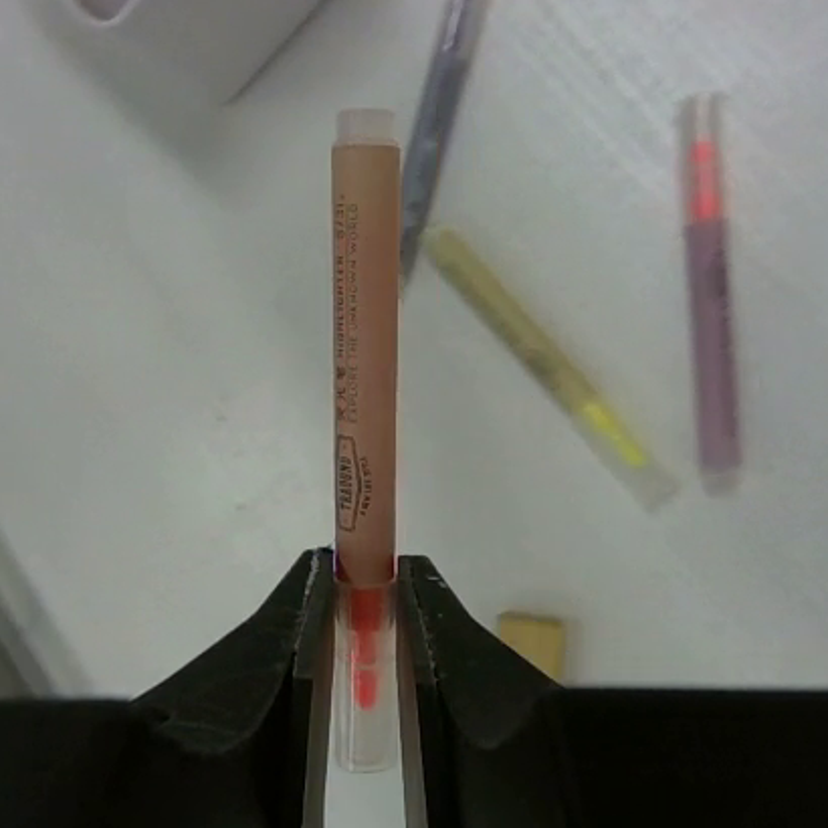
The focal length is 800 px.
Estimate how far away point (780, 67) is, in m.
0.239
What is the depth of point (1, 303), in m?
0.345
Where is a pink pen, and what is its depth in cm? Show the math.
Position in the image: (701, 112)
Edges: (698, 95), (721, 484)
Apparent size = √((721 - 698)² + (484 - 95)²) = 390 px
Physical size ≈ 12.2 cm
Depth = focal length · physical size / apparent size = 800 · 12.2 / 390 = 25.0 cm
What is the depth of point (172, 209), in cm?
31.3
